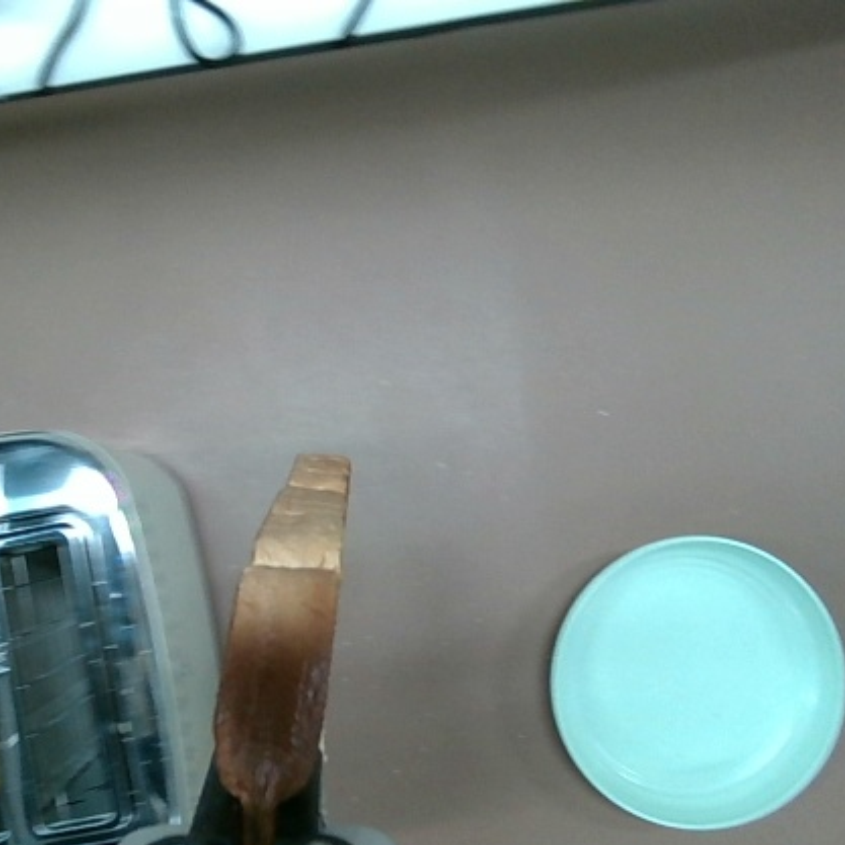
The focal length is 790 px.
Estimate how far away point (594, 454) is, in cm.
55.7
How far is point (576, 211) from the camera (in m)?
0.560
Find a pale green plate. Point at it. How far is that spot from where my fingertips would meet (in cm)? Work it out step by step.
Where the fingertips would meet: pixel (265, 792), depth ≈ 16.4 cm
Pale green plate: pixel (698, 667), depth ≈ 54.7 cm
Ahead = object depth − fingertip depth = 54.7 − 16.4 = 38.3 cm
Right of the fingertips ≈ 27.9 cm
Down from the fingertips ≈ 5.9 cm
Total distance = √(ahead² + right² + down²) = √(38.3² + 27.9² + 5.9²) = 47.8 cm
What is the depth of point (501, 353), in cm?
55.9
